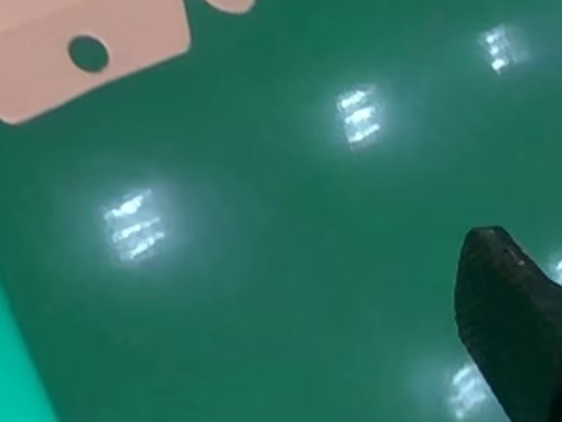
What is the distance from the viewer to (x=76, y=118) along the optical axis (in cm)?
48.7

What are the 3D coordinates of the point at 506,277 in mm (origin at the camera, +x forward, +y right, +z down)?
(140, 35, 11)

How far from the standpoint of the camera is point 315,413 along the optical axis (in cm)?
60.6

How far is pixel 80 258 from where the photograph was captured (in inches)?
18.83

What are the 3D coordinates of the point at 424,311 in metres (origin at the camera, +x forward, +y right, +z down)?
(0.720, 0.117, 0.084)

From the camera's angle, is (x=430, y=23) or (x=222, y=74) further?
(x=430, y=23)

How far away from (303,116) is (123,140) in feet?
0.557

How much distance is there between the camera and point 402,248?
2.323ft

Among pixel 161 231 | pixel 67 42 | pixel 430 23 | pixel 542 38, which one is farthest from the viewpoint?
pixel 542 38

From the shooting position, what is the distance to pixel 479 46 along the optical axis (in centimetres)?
83.5

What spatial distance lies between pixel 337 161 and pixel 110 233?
0.223 meters

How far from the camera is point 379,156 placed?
2.285 ft

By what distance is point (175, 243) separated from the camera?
0.532 metres

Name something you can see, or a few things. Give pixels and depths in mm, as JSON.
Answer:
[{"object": "green floor", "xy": [398, 186], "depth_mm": 715}]

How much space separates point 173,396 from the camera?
515 mm

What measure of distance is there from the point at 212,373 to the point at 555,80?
1.909ft

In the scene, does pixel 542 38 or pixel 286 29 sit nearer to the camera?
pixel 286 29

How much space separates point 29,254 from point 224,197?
15.7 centimetres
